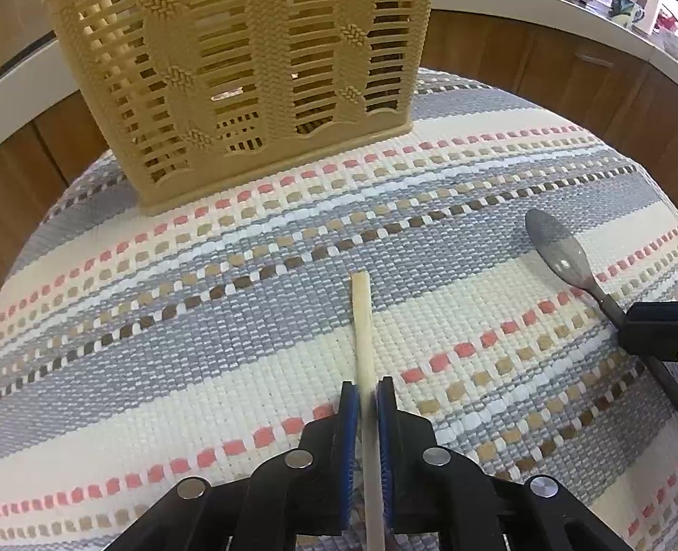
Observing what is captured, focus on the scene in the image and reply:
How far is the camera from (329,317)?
14.9 cm

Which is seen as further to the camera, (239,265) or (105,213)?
(105,213)

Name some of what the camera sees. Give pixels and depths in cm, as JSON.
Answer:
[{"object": "pale chopstick", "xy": [362, 327], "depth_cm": 14.3}, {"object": "spoon", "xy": [560, 248], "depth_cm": 15.7}, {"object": "tan slotted utensil basket", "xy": [239, 57], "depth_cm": 13.2}, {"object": "striped woven cloth", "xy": [199, 248], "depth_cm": 17.0}]

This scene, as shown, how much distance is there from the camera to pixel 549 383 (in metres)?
0.129

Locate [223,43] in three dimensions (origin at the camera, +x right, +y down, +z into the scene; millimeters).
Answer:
(-53, -104, 123)

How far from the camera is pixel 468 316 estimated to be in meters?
0.147

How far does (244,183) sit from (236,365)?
107mm

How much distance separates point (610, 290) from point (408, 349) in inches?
5.10

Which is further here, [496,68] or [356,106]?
[496,68]

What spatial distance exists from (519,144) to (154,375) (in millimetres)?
270

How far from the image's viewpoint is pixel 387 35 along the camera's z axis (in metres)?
0.152

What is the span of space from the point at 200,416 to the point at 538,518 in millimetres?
125

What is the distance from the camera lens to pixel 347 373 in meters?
0.136

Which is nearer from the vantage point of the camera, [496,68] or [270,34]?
[270,34]

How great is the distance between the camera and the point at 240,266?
0.164m

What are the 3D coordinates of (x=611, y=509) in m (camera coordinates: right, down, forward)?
(0.124, 0.105, 0.093)

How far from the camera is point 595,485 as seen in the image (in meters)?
0.101

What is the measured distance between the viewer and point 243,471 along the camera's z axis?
11.5 cm
